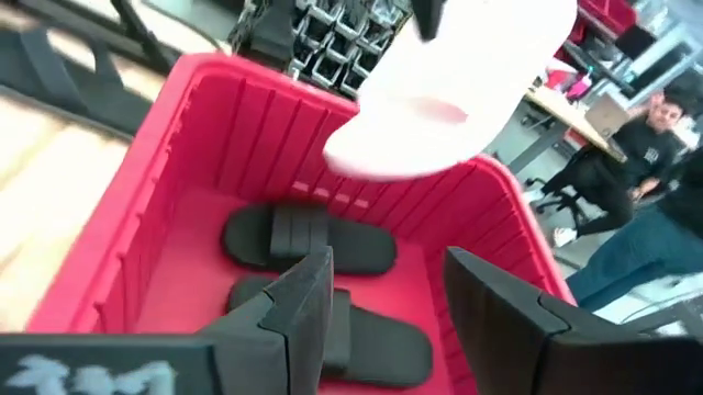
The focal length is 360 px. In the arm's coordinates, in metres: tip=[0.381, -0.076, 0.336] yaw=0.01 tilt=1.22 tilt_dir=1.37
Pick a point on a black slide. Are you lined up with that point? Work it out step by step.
Black slide: at (275, 234)
Where the gripper would land if lowered straight down: below the image
Error right in the image ≈ 0.031 m
Error up in the image ≈ 0.233 m
Image right, in the arm's axes = (cos(yaw), sin(yaw)) = (cos(0.01), sin(0.01)) = (1.000, 0.010)
Image up, in the arm's axes = (-sin(yaw), cos(yaw)) = (-0.010, 1.000)
Move = error right × image right + error up × image up = 0.031 × (1.000, 0.010) + 0.233 × (-0.010, 1.000) = (0.029, 0.233) m
Goal = tip + move = (0.381, -0.076) + (0.029, 0.233) = (0.410, 0.157) m
Length of the move = √(0.029² + 0.233²) = 0.235 m
Lined up (within 0.02 m)? 0.235 ≥ 0.02, so no
